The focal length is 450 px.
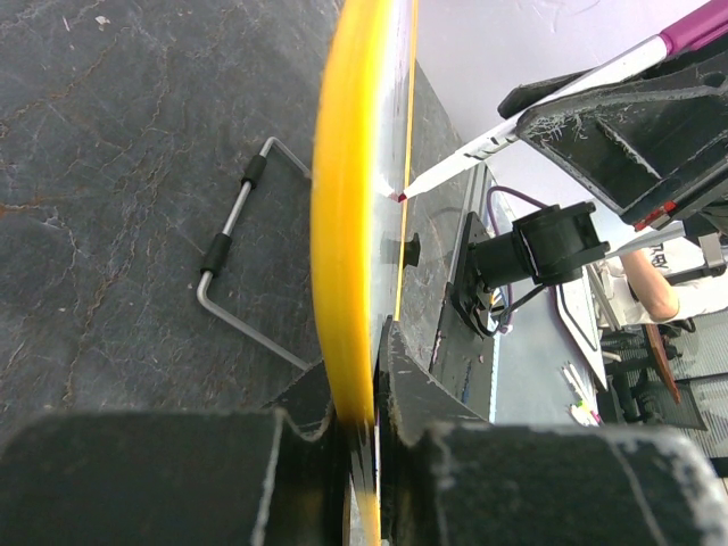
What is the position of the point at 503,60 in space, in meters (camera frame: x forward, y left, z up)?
(0.687, -0.205, 0.331)

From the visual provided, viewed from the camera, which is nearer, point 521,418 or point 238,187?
point 238,187

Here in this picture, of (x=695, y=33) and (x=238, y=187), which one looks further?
(x=238, y=187)

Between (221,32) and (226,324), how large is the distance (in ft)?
0.718

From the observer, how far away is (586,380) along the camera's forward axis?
91.6cm

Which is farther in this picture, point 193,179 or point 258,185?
point 258,185

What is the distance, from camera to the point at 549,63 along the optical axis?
67.3cm

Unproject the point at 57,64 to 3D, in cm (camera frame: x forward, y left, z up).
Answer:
(21.6, 15.4, 10.3)

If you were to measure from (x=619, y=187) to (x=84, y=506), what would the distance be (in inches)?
9.42

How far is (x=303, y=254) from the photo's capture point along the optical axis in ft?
1.058

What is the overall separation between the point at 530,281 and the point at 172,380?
0.697 m

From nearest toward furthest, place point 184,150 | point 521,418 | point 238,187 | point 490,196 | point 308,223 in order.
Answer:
1. point 184,150
2. point 238,187
3. point 308,223
4. point 521,418
5. point 490,196

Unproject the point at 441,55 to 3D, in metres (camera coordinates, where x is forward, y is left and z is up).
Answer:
(0.701, -0.112, 0.346)

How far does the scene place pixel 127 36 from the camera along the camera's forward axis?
0.836ft

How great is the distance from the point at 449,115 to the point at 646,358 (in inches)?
103.32

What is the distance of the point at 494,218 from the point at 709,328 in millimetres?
2668

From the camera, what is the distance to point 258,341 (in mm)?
264

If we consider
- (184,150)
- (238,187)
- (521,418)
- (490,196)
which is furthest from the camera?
(490,196)

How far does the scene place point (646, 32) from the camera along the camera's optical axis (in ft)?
2.037

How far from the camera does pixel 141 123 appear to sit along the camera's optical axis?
0.801 feet

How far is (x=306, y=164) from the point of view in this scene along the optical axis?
360 mm

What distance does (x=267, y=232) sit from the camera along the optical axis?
299 mm

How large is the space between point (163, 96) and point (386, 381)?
9.72 inches
